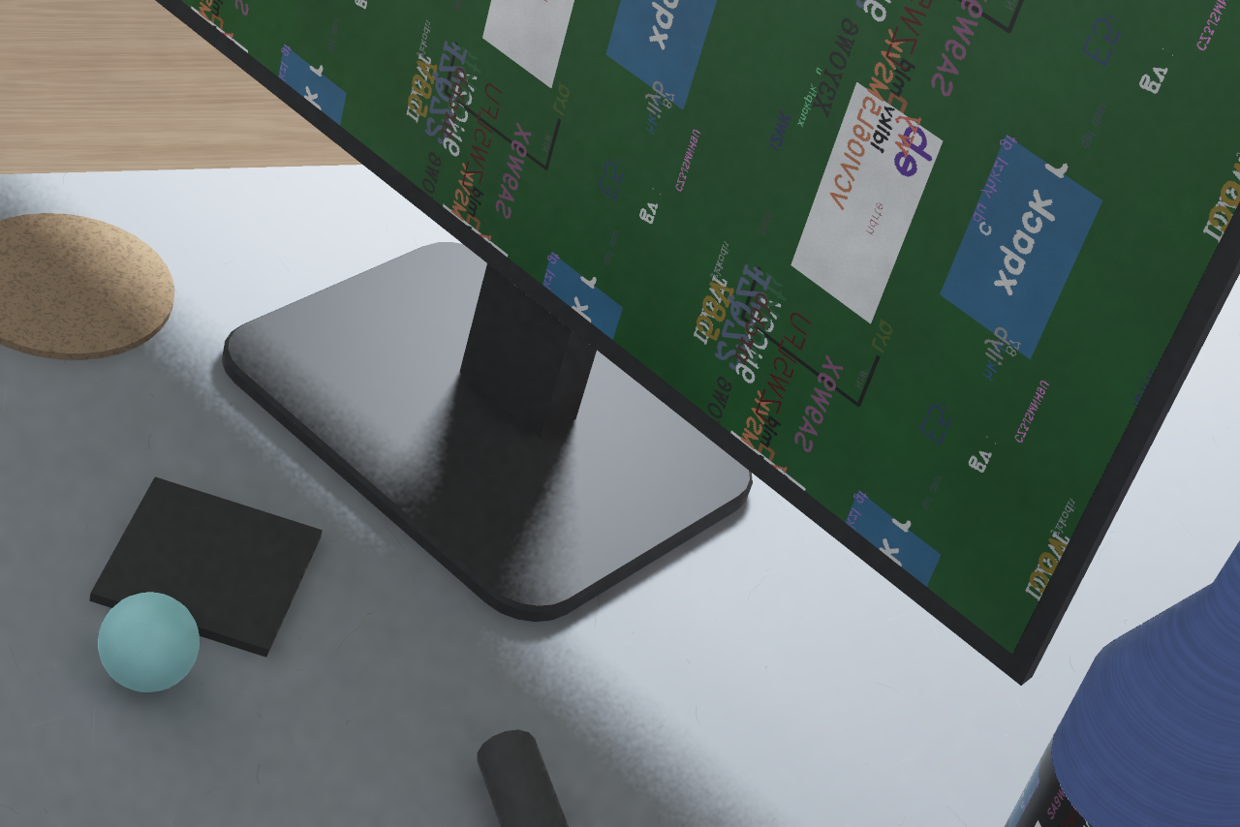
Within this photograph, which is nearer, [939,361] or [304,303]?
[939,361]

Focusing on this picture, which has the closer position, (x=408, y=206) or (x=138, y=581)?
(x=138, y=581)

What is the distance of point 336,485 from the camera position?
3.510 feet

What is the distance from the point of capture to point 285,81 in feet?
3.696

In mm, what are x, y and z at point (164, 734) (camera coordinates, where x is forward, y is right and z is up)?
(940, -180, -127)

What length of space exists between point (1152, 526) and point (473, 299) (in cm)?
35.7

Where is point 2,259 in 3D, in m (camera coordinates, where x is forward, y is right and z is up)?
(1.126, -0.293, 0.073)

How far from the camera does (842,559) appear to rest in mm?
1114

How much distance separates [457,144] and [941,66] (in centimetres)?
27.1

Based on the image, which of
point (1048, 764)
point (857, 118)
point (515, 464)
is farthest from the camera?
point (515, 464)

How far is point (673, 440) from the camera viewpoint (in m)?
1.134

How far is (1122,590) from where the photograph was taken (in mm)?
1145

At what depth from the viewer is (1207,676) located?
2.545 feet

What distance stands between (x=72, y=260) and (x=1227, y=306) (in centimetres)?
64.7

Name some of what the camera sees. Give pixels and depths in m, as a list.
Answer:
- tile (211, 563): 1.009 m

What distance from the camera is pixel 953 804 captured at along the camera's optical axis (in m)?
1.013

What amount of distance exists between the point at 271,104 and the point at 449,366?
4.310 ft

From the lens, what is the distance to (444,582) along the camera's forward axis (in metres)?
1.040
